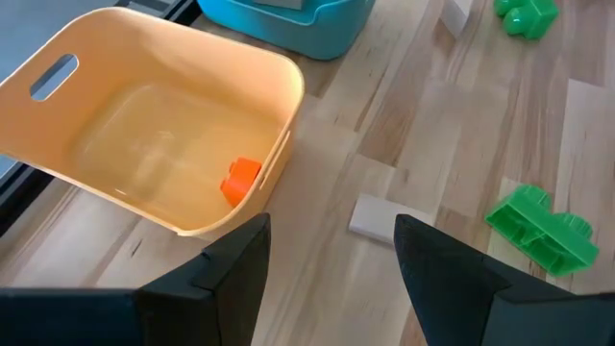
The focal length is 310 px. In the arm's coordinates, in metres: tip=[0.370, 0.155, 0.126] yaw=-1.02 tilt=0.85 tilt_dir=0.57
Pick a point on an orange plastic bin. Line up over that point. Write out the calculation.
Orange plastic bin: at (145, 144)
Spot straight below the gripper: (329, 289)
Gap right in the picture ≈ -0.165 m
Gap up in the picture ≈ 0.126 m
Picture right, in the arm's axes = (cos(yaw), sin(yaw)) = (cos(-1.02), sin(-1.02)) = (0.523, -0.852)
Picture up, in the arm's axes = (-sin(yaw), cos(yaw)) = (0.852, 0.523)
Move = gap right × picture right + gap up × picture up = -0.165 × (0.523, -0.852) + 0.126 × (0.852, 0.523) = (0.021, 0.206) m
Target = tip + move = (0.370, 0.155) + (0.021, 0.206) = (0.391, 0.361) m
Length of the move = √(0.021² + 0.206²) = 0.207 m
Lined up before the move (within 0.02 m)? 0.207 ≥ 0.02, so no
